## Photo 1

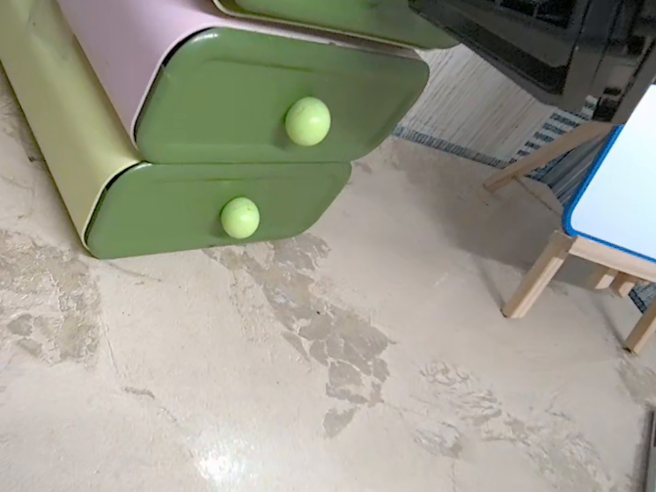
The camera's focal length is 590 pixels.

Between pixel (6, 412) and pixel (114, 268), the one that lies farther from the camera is pixel (114, 268).
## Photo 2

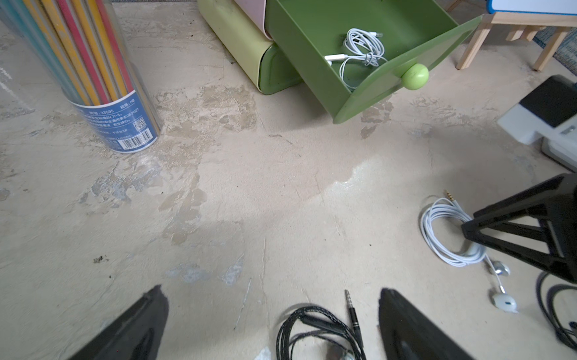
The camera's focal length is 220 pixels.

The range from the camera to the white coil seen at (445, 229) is 10.7 in.
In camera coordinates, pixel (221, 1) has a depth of 11.5 in.
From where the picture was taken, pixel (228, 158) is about 10.3 in away.
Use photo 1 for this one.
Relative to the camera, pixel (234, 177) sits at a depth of 14.0 in.
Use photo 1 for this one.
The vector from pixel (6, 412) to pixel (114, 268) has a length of 4.6 in.
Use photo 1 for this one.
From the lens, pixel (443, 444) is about 16.4 in away.
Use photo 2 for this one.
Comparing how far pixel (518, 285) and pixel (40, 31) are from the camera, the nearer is pixel (40, 31).
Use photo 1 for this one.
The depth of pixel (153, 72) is 10.9 in.
